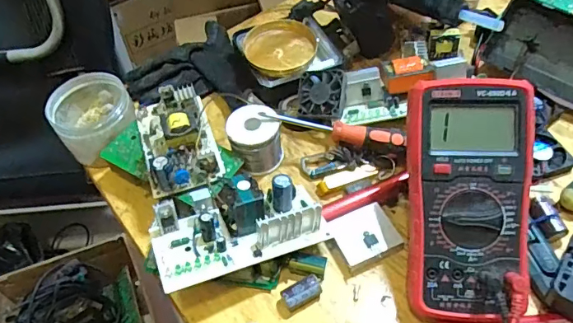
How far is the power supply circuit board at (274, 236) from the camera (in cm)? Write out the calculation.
Edges: (155, 262), (321, 206)
True size ~ 15.1 cm
Size in pixels = sqrt((321 - 155)**2 + (262 - 206)**2) = 175 px
Focal length ~ 470 px
Depth = focal length * true size / size in pixels = 470 * 15.1 / 175 = 40.6 cm
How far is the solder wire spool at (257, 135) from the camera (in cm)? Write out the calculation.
Edges: (255, 104), (255, 175)
True size ~ 7.3 cm
Size in pixels = 175 - 104 = 71 px
Depth = focal length * true size / size in pixels = 470 * 7.3 / 71 = 48.3 cm
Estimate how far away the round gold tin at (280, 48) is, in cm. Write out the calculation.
Edges: (242, 48), (317, 48)
True size ~ 8.7 cm
Size in pixels = 317 - 242 = 75 px
Depth = focal length * true size / size in pixels = 470 * 8.7 / 75 = 54.5 cm
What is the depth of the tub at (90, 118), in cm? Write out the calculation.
Edges: (60, 139), (124, 85)
True size ~ 9.2 cm
Size in pixels = sqrt((124 - 60)**2 + (139 - 85)**2) = 84 px
Depth = focal length * true size / size in pixels = 470 * 9.2 / 84 = 51.5 cm
